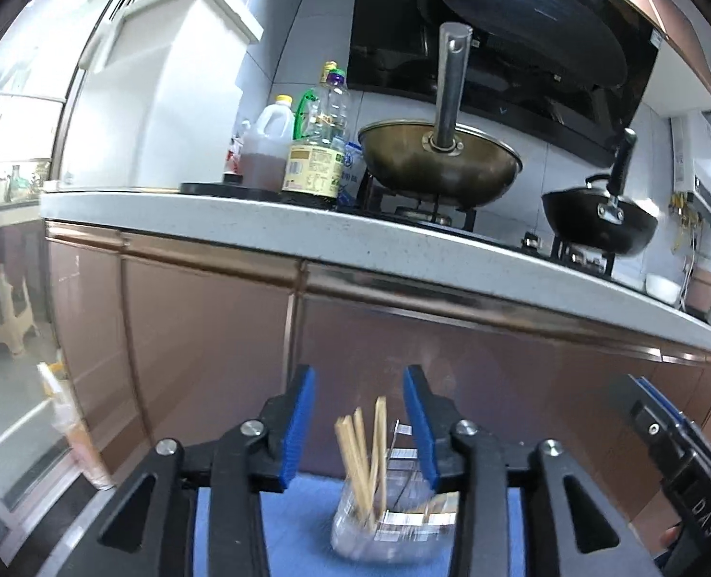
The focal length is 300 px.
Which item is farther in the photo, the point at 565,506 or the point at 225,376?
the point at 225,376

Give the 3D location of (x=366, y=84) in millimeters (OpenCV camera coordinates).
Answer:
(29, -569, 677)

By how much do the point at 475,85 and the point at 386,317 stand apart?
736 mm

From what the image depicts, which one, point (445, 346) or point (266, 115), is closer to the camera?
point (445, 346)

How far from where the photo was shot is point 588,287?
0.249 meters

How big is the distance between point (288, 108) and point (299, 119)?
12.7 cm

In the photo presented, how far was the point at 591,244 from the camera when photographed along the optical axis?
479 mm

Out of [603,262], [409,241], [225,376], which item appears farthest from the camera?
[603,262]

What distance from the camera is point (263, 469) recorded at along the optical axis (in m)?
0.065

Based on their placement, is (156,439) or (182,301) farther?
(156,439)

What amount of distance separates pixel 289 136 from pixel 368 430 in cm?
53.9

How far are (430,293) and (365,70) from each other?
2.335ft

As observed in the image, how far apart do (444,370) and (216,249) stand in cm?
27.4

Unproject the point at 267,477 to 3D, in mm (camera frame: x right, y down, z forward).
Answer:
(-23, 50, 63)

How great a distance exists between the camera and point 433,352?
29.2cm

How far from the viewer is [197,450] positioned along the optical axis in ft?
0.225

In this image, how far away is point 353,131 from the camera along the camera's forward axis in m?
0.763

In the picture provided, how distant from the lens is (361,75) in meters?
0.660

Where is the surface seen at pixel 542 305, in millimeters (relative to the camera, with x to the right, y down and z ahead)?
(194, 17, 261)

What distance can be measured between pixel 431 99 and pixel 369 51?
0.223 meters

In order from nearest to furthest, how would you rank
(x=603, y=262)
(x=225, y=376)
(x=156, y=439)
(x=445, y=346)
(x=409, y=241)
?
(x=409, y=241), (x=445, y=346), (x=225, y=376), (x=156, y=439), (x=603, y=262)

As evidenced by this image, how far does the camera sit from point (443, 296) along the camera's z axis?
0.275 m

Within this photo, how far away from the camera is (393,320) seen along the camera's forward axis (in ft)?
0.939
